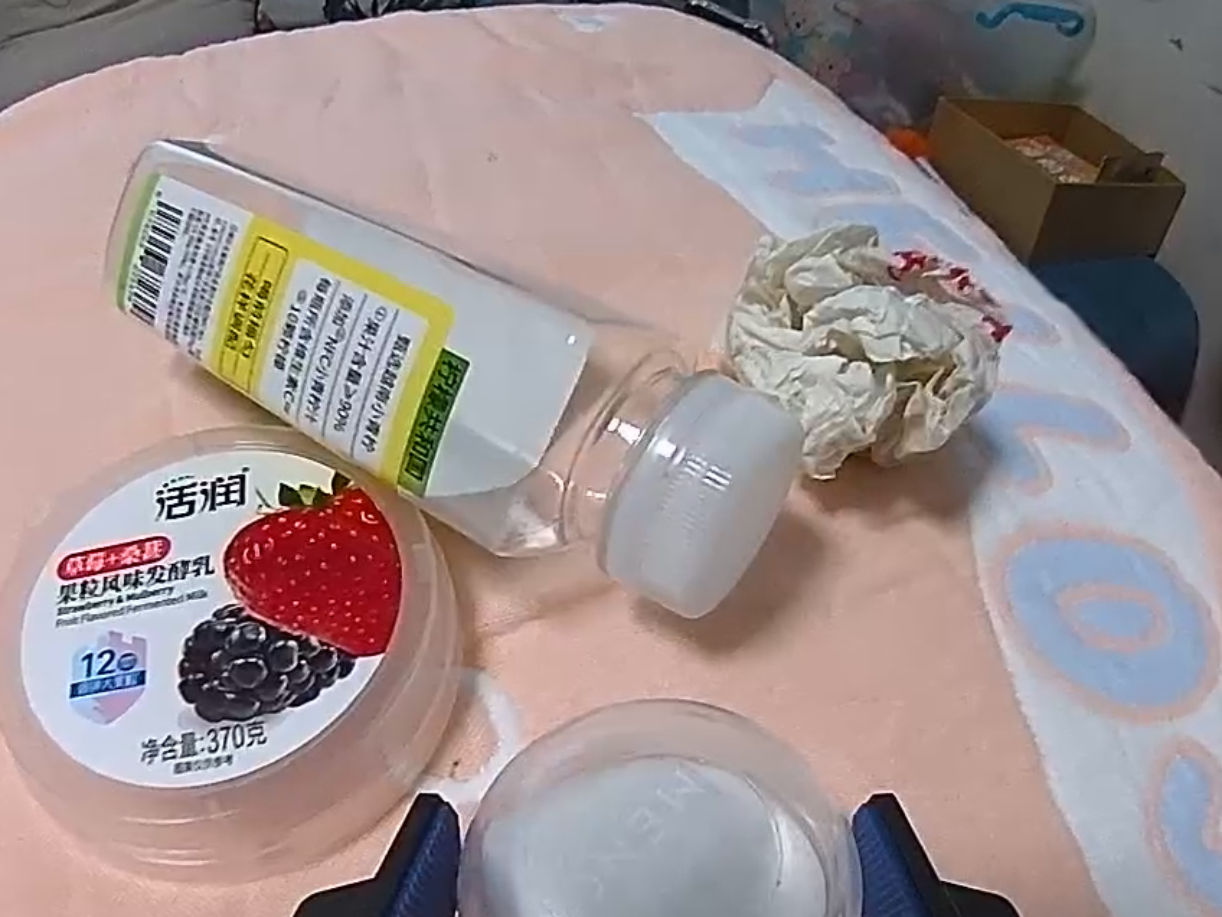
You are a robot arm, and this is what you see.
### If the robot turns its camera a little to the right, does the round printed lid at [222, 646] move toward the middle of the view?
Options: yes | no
no

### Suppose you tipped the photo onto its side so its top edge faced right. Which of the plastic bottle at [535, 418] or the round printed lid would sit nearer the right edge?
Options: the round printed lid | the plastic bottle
the plastic bottle

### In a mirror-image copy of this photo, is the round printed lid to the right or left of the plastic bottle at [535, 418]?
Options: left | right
right

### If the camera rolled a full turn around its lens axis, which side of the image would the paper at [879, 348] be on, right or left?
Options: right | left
right

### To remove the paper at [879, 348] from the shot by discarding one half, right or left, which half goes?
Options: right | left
right

